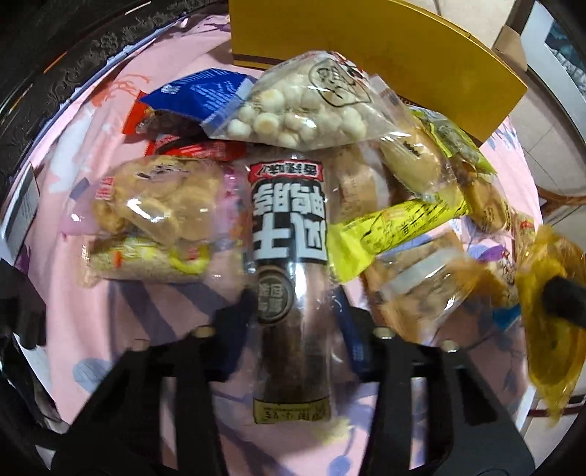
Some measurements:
pixel (339, 419) depth from viewpoint: 9.9cm
camera distance difference pixel (386, 144) vs pixel (255, 401): 2.9cm
pixel (174, 88) vs pixel (314, 390) farther: Pixel (174, 88)
distance camera to pixel (122, 241): 10.4cm
camera depth of pixel (190, 340): 6.9cm
Euclidean pixel (122, 241)–pixel (386, 144): 16.2cm
